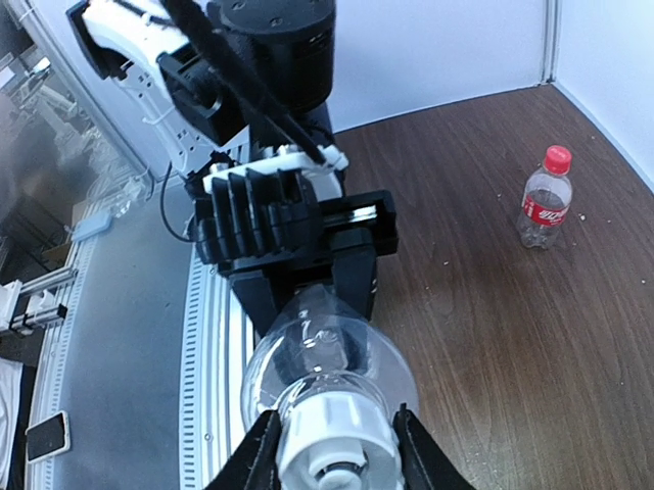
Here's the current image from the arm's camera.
Query: Which is positioned closer to the gripper's fingertips, the bottle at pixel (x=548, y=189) or the white cap at pixel (x=339, y=439)?
Result: white cap
Query: Are the robot's fingers to the left of the red cap at pixel (x=559, y=157)? Answer yes or no.
Result: yes
Query: In which vertical direction within the image would the gripper move away from the red cap at pixel (x=559, y=157)?
Result: down
Query: If the red cap at pixel (x=559, y=157) stays put, does the white cap at pixel (x=339, y=439) need a nudge closer to the camera or farther from the camera to meet it?
Result: farther
